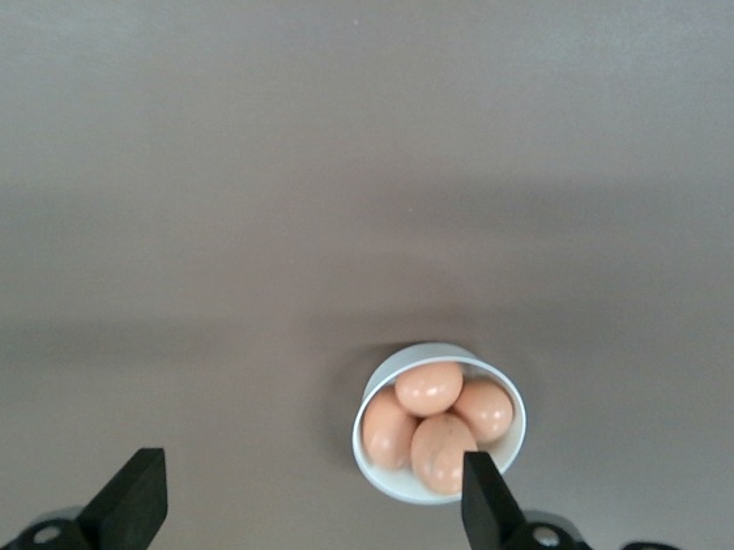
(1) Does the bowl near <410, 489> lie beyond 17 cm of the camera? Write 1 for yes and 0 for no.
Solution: 1
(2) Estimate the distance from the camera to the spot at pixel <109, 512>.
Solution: 11.3 cm
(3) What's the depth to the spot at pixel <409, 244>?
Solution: 34.1 cm
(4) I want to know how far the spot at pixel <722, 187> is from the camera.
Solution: 34.6 cm
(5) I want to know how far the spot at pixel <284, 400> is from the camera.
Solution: 37.3 cm
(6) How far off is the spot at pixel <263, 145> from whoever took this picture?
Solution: 31.2 cm
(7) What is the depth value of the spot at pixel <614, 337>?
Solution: 37.8 cm
